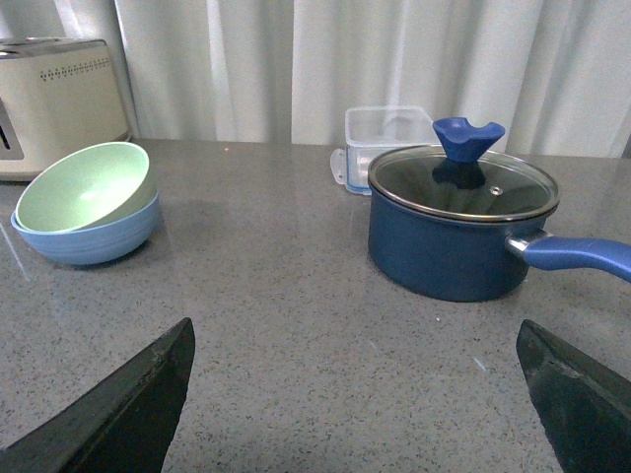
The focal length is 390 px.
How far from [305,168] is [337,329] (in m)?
0.377

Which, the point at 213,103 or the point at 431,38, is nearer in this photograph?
the point at 431,38

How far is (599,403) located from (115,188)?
482 mm

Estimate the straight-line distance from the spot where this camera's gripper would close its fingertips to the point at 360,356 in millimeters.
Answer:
204

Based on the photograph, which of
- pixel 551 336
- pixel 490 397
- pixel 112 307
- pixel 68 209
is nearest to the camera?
pixel 551 336

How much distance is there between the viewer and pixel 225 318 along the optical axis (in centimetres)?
32.9

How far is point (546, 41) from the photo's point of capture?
62.1cm

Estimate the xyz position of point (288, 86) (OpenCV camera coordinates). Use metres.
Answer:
(-0.050, -0.282, 0.711)

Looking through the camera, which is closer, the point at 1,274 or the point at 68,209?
the point at 1,274

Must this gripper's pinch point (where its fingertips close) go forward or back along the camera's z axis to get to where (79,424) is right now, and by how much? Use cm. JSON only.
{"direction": "back", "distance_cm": 3.6}

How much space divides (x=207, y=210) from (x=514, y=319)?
371 millimetres

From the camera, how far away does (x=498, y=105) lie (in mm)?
661

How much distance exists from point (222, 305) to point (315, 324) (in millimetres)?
84

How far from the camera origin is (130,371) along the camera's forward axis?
77 mm

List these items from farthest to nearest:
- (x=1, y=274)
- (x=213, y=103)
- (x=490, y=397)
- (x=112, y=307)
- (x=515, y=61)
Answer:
(x=213, y=103) > (x=515, y=61) > (x=1, y=274) > (x=112, y=307) > (x=490, y=397)

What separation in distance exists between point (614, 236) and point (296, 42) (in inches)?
21.14

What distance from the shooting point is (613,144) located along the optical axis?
680 millimetres

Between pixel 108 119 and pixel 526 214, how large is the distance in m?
0.683

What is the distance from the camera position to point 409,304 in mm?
345

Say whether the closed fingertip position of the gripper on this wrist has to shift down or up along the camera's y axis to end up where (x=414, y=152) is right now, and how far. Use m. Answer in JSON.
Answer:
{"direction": "up", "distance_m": 0.117}

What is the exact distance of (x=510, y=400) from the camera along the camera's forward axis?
0.260 metres

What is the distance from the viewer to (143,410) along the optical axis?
0.248 feet

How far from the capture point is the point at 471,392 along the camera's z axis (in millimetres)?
265

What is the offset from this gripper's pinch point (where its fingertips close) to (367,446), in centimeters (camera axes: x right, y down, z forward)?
(2.3, 10.0, 13.2)

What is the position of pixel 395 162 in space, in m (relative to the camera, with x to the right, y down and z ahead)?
(0.080, -0.079, 0.394)

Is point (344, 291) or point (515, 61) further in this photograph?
point (515, 61)

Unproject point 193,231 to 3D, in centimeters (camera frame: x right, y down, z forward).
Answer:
(-14.3, -1.2, 45.8)
